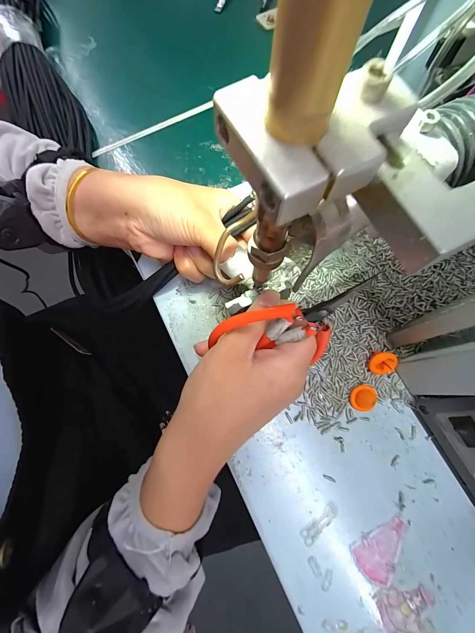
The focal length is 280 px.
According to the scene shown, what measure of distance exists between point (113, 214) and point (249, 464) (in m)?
0.203

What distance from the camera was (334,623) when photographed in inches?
6.90

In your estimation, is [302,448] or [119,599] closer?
[119,599]

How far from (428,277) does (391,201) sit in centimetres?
19.8

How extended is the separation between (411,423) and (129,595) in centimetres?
20.7

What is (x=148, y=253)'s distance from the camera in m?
0.204

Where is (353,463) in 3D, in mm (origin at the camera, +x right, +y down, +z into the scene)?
(85, 108, 203)

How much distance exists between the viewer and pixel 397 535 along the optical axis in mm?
191

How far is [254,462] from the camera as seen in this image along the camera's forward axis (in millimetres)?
202

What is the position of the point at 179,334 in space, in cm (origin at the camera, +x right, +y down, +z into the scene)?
(-4.8, 1.5, 22.7)

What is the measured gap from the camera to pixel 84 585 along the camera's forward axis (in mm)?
130

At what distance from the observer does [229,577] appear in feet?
3.902

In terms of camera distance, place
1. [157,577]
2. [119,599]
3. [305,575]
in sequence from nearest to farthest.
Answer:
[119,599], [157,577], [305,575]

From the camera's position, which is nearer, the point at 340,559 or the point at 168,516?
the point at 168,516

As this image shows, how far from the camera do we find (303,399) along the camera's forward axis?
21.4cm

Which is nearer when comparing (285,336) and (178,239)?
(285,336)

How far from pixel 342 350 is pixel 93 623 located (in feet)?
0.685

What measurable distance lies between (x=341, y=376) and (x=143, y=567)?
0.573ft

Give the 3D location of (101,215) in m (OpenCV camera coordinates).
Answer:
(-0.097, -0.072, 0.197)

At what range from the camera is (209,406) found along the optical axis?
0.151 meters

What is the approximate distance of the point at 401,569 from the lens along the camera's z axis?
0.608 ft

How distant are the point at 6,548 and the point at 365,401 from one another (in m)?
0.247

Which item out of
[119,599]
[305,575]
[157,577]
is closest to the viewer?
[119,599]
